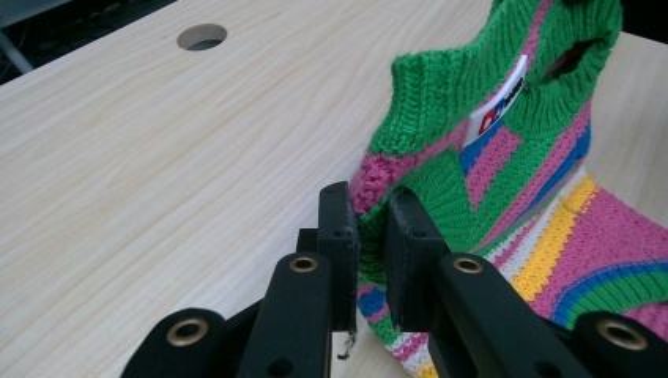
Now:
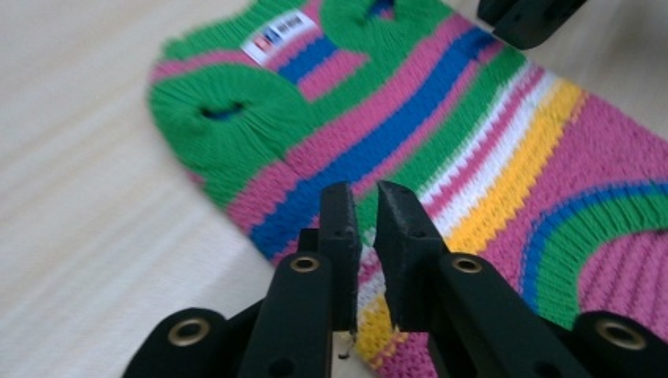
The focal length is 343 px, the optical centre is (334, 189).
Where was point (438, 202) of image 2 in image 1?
hidden
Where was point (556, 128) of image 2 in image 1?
[569, 218]
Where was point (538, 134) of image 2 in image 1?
[556, 224]
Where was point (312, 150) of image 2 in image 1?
hidden
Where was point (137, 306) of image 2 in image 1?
hidden
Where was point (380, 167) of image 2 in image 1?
hidden
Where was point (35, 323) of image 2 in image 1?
hidden
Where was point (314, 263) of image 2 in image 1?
on the gripper
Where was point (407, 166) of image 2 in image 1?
hidden
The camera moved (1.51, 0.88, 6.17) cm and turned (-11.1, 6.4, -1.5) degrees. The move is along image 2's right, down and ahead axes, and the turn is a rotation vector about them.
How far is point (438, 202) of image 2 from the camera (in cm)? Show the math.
Same point in image 1: hidden, so can't triangulate
Depth by eye ≈ 14.0 cm
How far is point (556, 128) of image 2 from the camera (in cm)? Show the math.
Same point in image 1: (569, 218)
Lens distortion: small
Corrected for the turn = (569, 218) rotated by (11.1, -6.4, 1.5) degrees = (517, 157)
Shift in x = 517 - 556 = -39 px
Pixels from centre = 517 - 334 = 183 px
Depth = (focal length * move right - pixels from centre * move ahead) / shift = (343 * 1.51 - 183 * 6.17) / (-39) = (517.93 - 1129.11) / (-39) = -611.18 / (-39) = 15.7 cm
